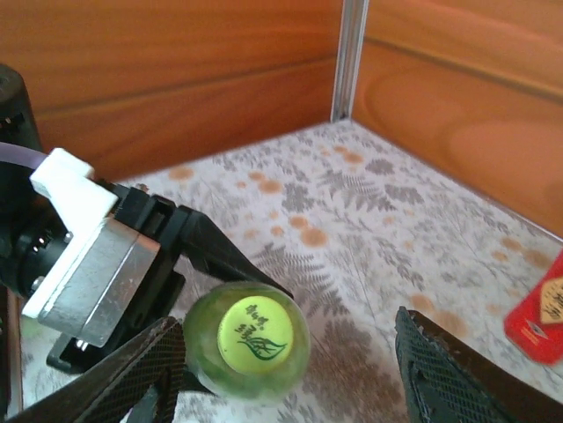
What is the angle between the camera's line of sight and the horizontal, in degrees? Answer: about 40°
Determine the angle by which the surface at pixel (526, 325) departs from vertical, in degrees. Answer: about 3°
